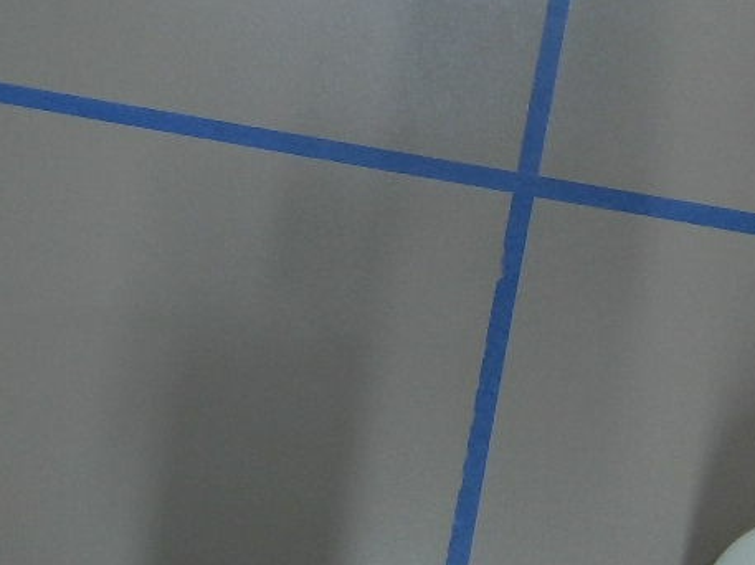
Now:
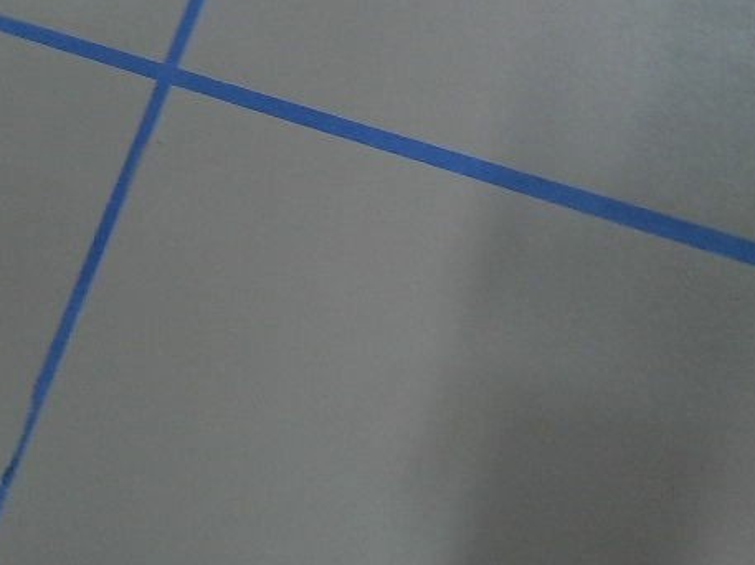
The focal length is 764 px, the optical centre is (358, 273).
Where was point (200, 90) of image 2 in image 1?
out of view
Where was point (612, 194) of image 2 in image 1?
[216, 110]
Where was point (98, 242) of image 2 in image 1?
out of view
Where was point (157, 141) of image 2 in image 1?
out of view
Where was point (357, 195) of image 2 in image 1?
out of view
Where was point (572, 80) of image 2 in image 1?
[164, 1]
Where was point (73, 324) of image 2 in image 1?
out of view
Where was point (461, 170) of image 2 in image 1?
[66, 103]
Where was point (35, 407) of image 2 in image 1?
out of view
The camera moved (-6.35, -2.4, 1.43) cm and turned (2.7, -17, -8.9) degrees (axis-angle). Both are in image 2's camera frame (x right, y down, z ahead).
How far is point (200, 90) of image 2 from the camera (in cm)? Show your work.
Match in image 1: out of view, so can't triangulate
Depth by eye ≈ 42.4 cm
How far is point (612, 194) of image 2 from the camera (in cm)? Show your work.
Match in image 1: (216, 110)
Lens distortion: small
With the camera's turn undone = (216, 110) rotated by (-2.7, 17, 8.9) degrees = (468, 146)
Parallax in x = 468 − 612 = -144 px
Pixels from centre = 468 − 358 = 110 px
Depth = (focal length × move right − pixels from centre × move ahead) / parallax = (764 × (-6.35) − 110 × 1.43) / (-144) = (-4851.4 − 157.3) / (-144) = -5008.7 / (-144) = 34.8 cm
